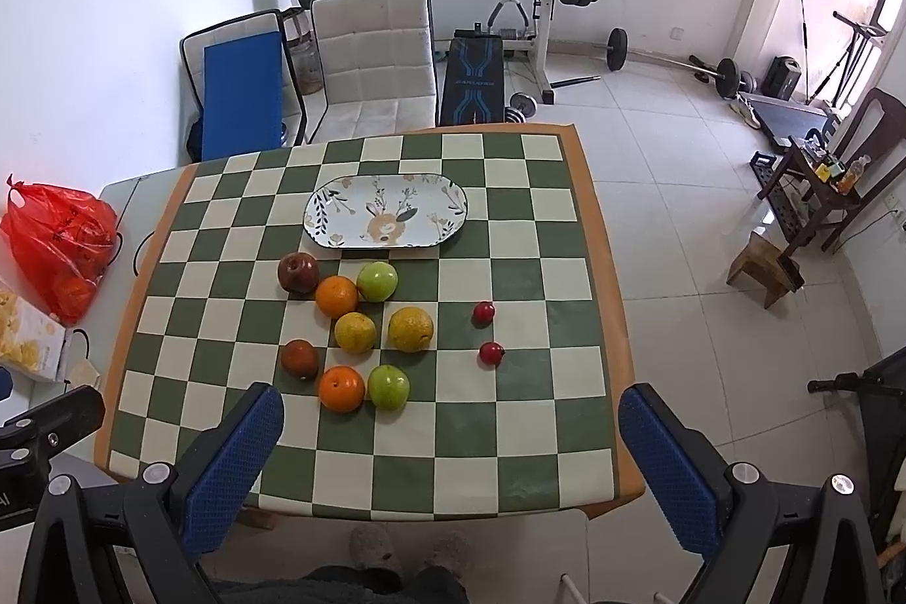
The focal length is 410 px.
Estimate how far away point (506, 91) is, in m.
2.105
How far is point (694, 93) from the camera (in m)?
2.173
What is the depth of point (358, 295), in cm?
61.1
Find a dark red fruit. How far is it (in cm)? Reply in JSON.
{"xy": [491, 352], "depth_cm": 53.7}
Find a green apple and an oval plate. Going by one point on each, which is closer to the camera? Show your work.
Green apple: pixel (386, 385), depth ≈ 49.2 cm
Oval plate: pixel (371, 211), depth ≈ 68.7 cm
Depths: 49.2 < 68.7
Answer: green apple
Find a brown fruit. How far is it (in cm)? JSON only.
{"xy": [298, 356], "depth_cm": 51.2}
